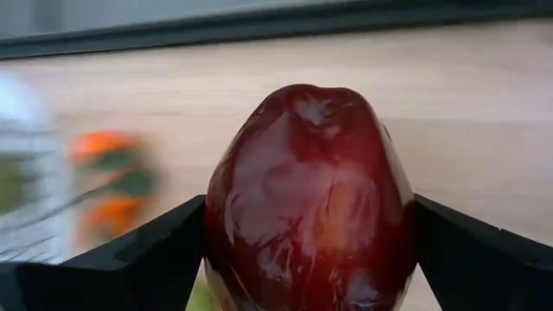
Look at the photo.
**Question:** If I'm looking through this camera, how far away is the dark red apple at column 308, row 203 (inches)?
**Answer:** 2.9 inches

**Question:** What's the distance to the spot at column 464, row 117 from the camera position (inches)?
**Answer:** 7.5 inches

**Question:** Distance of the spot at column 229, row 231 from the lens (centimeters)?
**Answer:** 7.9 centimeters

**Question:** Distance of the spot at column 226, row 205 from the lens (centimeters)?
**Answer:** 8.1 centimeters

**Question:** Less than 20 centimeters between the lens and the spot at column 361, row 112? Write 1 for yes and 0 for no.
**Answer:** 1

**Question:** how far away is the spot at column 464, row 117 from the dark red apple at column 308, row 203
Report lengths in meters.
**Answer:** 0.171 meters

